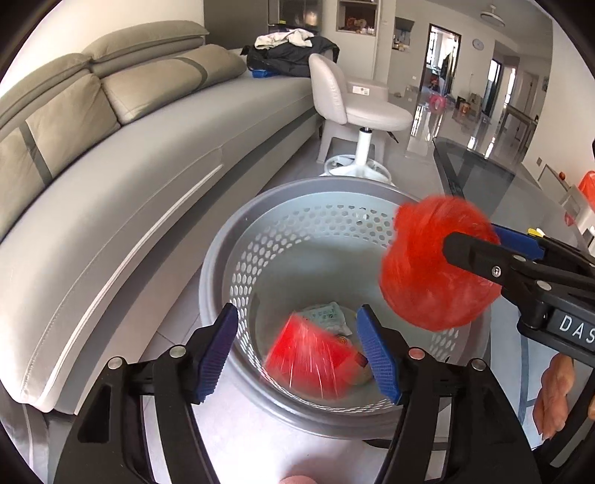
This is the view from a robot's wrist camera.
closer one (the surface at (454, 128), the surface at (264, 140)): the surface at (264, 140)
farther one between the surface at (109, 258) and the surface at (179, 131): the surface at (179, 131)
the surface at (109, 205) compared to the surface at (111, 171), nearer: the surface at (109, 205)
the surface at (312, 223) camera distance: 294 mm
